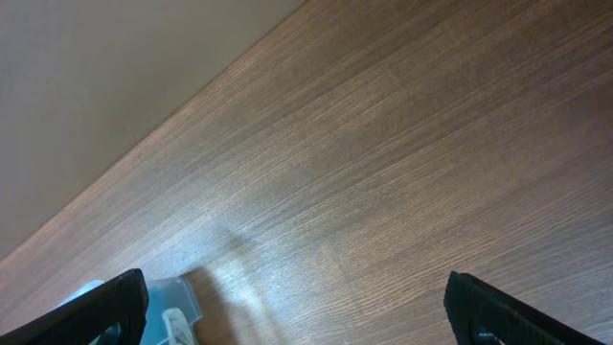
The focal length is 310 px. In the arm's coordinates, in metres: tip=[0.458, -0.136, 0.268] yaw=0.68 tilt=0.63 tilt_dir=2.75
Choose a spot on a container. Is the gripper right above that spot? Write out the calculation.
Container: pixel (172, 311)
Where the gripper would land: (385, 228)
Error right in the image ≈ -0.255 m
Error up in the image ≈ -0.106 m
Image right, in the arm's axes = (cos(yaw), sin(yaw)) = (cos(0.68), sin(0.68)) = (0.778, 0.629)
Image up, in the arm's axes = (-sin(yaw), cos(yaw)) = (-0.629, 0.778)
Move = error right × image right + error up × image up = -0.255 × (0.778, 0.629) + (-0.106) × (-0.629, 0.778) = (-0.132, -0.243) m
New position = tip + move = (0.458, -0.136) + (-0.132, -0.243) = (0.326, -0.379) m
Distance to move = √((-0.132)² + (-0.243)²) = 0.277 m
Lined up (within 0.02 m)? 0.277 ≥ 0.02, so no
